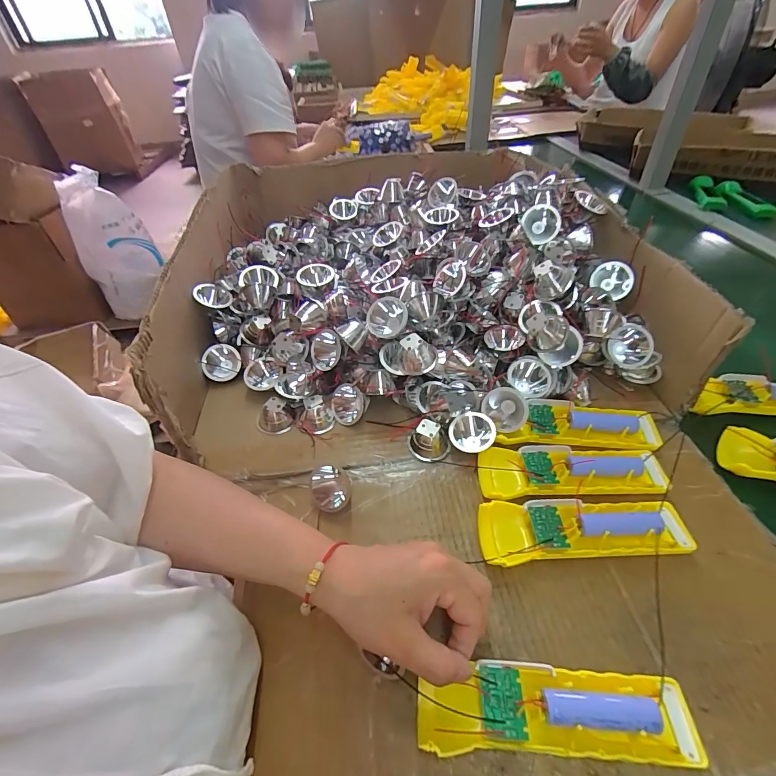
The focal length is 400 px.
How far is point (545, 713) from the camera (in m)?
0.23
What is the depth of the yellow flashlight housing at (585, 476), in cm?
35.5
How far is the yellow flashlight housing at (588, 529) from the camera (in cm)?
32.0
